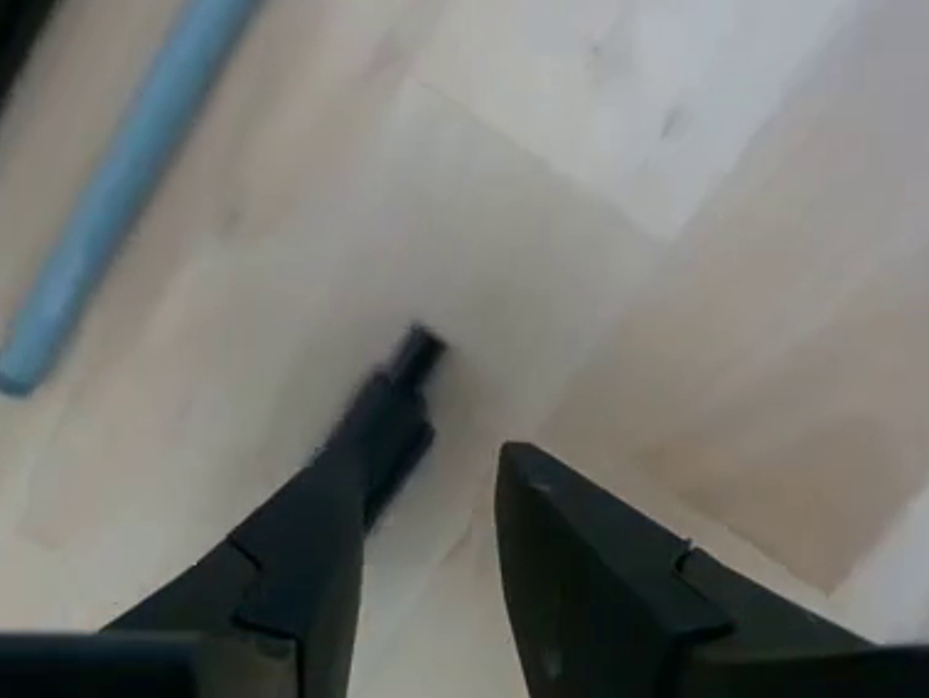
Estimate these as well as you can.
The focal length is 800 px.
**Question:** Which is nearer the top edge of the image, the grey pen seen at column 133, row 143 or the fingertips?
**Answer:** the grey pen seen at column 133, row 143

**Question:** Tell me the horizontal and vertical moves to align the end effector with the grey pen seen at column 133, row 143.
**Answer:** left by 4.4 cm; up by 4.3 cm

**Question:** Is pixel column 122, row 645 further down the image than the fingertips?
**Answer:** yes

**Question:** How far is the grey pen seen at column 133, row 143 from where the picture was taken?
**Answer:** 11.9 cm

